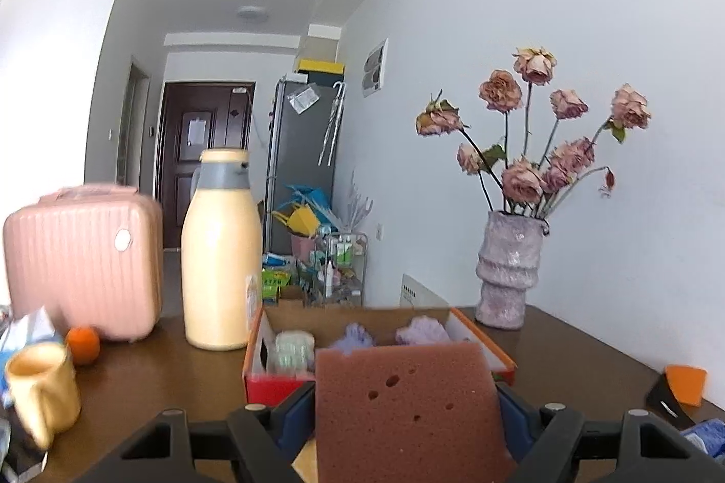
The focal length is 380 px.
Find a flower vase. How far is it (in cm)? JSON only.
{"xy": [513, 240], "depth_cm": 74.4}
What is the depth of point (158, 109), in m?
3.522
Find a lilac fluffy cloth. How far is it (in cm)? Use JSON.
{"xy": [425, 330], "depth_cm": 59.8}
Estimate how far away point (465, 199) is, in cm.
133.4
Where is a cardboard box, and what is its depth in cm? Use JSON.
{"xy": [265, 388], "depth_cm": 38.2}
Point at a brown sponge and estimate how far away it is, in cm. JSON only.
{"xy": [405, 420], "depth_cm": 11.8}
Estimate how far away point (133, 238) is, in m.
0.473
